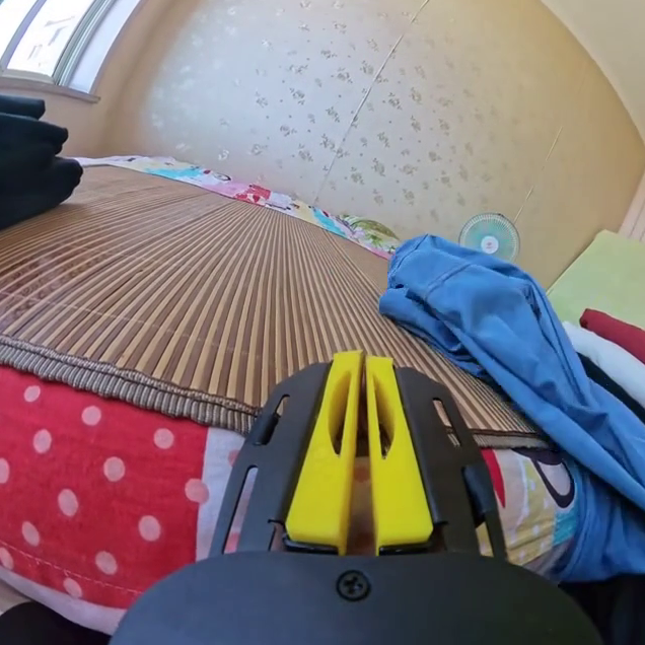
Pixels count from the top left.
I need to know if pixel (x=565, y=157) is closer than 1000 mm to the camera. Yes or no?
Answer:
No.
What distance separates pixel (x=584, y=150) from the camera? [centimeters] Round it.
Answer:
I'd estimate 159 cm.
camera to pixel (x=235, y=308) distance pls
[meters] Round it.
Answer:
0.24 m, roughly.
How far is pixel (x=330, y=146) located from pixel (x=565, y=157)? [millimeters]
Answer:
Just about 1990 mm.
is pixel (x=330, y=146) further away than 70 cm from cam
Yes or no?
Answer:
Yes.
